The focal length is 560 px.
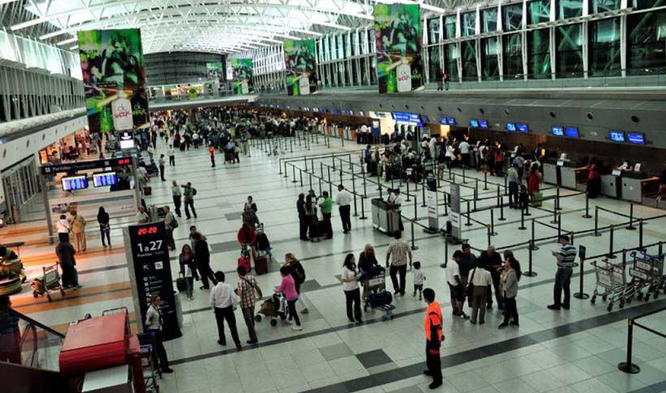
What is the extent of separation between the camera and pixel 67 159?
118 feet

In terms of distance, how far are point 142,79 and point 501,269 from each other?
42.1 ft

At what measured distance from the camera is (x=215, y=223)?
1878cm

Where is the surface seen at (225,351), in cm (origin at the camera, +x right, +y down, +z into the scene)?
(-181, 261, 937)

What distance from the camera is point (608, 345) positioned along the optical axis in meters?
8.70

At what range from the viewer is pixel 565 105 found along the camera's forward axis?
20667 mm

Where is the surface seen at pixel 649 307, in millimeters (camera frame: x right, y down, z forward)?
(5523, 1933, 9947)

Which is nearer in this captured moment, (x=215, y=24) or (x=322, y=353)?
(x=322, y=353)

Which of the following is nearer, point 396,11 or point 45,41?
point 396,11

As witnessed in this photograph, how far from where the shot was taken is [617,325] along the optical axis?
30.7 ft

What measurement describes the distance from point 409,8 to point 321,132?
27925mm

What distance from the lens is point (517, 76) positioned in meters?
24.8

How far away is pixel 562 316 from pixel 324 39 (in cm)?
5334

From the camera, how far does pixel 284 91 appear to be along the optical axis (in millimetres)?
62891

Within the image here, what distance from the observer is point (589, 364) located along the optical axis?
8184mm

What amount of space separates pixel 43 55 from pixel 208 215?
20.5m

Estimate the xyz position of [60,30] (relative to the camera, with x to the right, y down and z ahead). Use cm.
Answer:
(-1721, -1049, 3449)

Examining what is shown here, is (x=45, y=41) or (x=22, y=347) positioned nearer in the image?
(x=22, y=347)

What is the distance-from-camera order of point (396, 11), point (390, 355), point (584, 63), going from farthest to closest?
1. point (584, 63)
2. point (396, 11)
3. point (390, 355)

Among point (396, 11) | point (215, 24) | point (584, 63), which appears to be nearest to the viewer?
point (396, 11)

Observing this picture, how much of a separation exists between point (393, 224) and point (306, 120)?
37.5 metres

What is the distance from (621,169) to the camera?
1937cm

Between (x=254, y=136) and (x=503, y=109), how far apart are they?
88.1 feet
